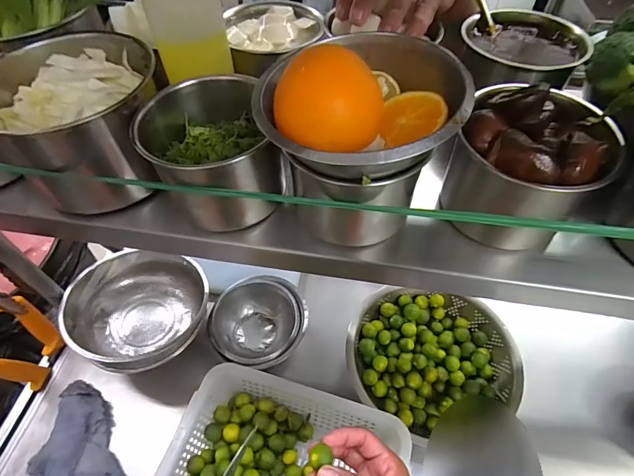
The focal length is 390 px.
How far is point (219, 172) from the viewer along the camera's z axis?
0.32 m

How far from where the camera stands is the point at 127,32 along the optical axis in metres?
0.41

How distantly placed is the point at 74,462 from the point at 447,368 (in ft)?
1.98

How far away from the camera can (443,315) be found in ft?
2.31

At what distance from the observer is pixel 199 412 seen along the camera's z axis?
0.57m

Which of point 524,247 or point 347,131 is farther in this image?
point 524,247

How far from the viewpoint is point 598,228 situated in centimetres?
26.7

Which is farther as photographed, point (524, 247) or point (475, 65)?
point (475, 65)

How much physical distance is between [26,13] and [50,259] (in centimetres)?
106.9

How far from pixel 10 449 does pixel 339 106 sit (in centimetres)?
76.6

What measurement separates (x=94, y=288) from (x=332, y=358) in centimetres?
44.5

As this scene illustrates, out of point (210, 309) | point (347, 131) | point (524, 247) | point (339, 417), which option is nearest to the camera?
point (347, 131)

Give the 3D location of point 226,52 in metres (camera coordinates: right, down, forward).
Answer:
(-0.086, -0.176, 0.368)

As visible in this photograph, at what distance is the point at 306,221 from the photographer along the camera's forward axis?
35.7cm

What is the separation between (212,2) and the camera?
33.5cm

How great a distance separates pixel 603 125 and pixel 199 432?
2.017 feet

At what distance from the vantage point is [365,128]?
26.1 cm

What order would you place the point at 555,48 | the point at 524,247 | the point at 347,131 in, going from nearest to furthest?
the point at 347,131 → the point at 524,247 → the point at 555,48

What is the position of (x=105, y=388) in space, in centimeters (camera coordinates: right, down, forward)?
(-38.2, 27.0, 69.8)

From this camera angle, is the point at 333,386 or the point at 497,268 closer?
the point at 497,268

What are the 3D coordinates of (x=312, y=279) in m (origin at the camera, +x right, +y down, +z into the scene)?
(-0.010, 0.085, 0.795)

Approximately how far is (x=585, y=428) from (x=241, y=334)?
2.158 feet

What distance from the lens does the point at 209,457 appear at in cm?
55.9
